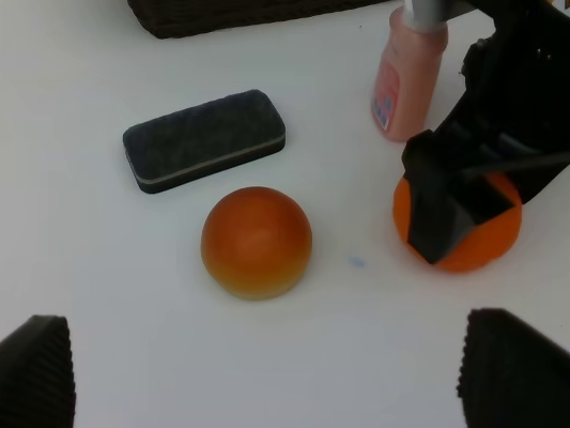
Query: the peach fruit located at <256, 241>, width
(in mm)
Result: Around 67 millimeters
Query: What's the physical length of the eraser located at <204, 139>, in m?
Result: Around 0.113 meters
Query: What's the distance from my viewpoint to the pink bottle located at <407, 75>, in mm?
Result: Around 424 millimeters
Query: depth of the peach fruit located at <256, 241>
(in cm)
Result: Around 37.6 centimeters
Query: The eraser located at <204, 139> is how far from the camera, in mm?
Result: Around 457 millimeters
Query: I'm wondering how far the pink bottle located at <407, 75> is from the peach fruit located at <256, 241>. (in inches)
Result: Around 5.9 inches
